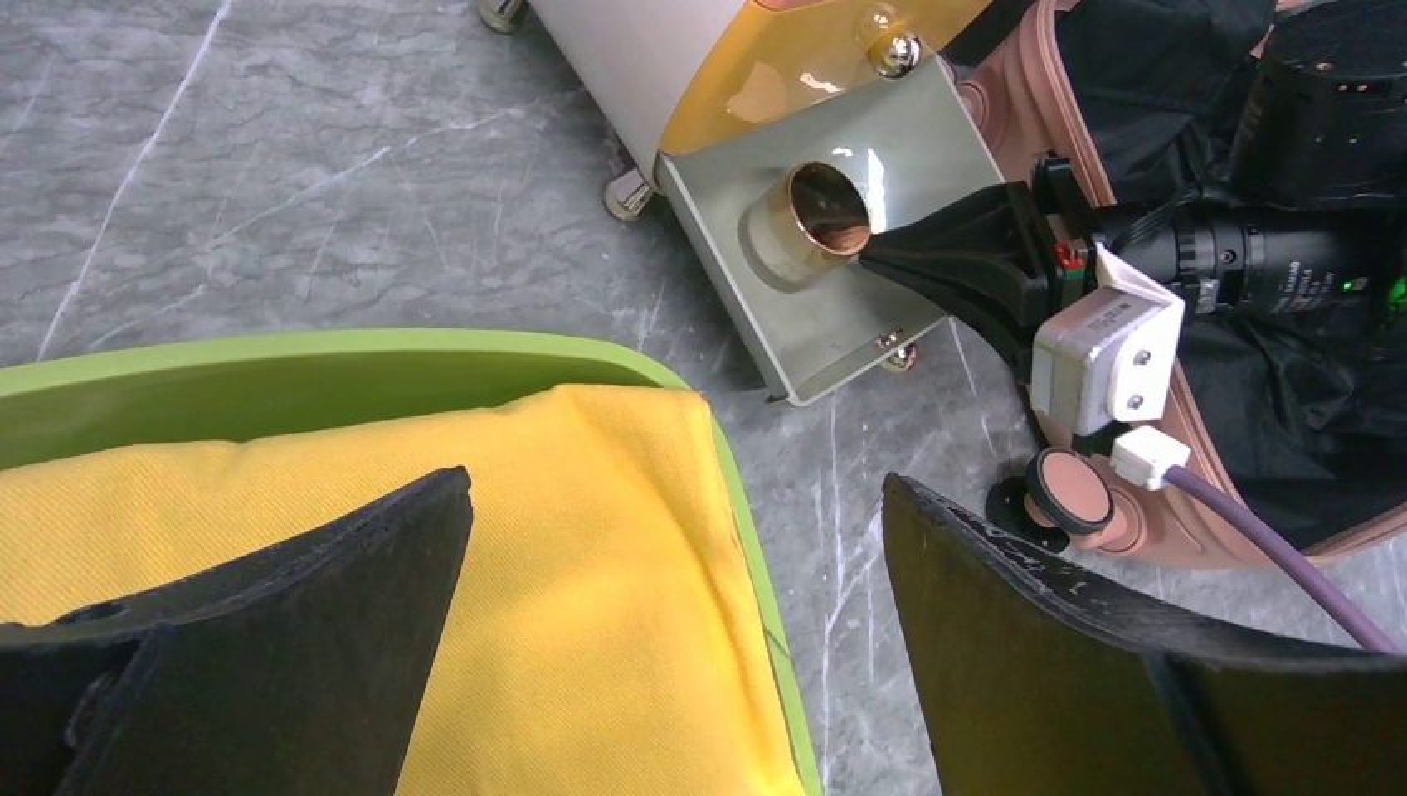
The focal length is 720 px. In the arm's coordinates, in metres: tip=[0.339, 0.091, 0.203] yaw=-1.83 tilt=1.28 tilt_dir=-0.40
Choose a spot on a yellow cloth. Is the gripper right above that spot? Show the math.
Yellow cloth: at (603, 689)
Going straight down, the gripper lands at: (548, 557)
Error right in the image ≈ 0.021 m
Error up in the image ≈ -0.042 m
Image right, in the arm's axes = (cos(yaw), sin(yaw)) = (cos(-1.83), sin(-1.83)) = (-0.256, -0.967)
Image up, in the arm's axes = (-sin(yaw), cos(yaw)) = (0.967, -0.256)
Move = error right * image right + error up * image up = 0.021 * (-0.256, -0.967) + (-0.042) * (0.967, -0.256) = (-0.046, -0.010) m
Target = tip + move = (0.339, 0.091) + (-0.046, -0.010) = (0.293, 0.081) m
Length of the move = sqrt((-0.046)^2 + (-0.010)^2) = 0.047 m
Lined up (within 0.02 m)? 0.047 >= 0.02, so no
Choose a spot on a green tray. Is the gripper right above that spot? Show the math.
Green tray: at (241, 388)
Going straight down, the gripper lands at: (548, 557)
Error right in the image ≈ -0.102 m
Error up in the image ≈ 0.046 m
Image right, in the arm's axes = (cos(yaw), sin(yaw)) = (cos(-1.83), sin(-1.83)) = (-0.256, -0.967)
Image up, in the arm's axes = (-sin(yaw), cos(yaw)) = (0.967, -0.256)
Move = error right * image right + error up * image up = -0.102 * (-0.256, -0.967) + 0.046 * (0.967, -0.256) = (0.071, 0.087) m
Target = tip + move = (0.339, 0.091) + (0.071, 0.087) = (0.410, 0.178) m
Length of the move = sqrt(0.071^2 + 0.087^2) = 0.112 m
Lined up (within 0.02 m)? 0.112 >= 0.02, so no
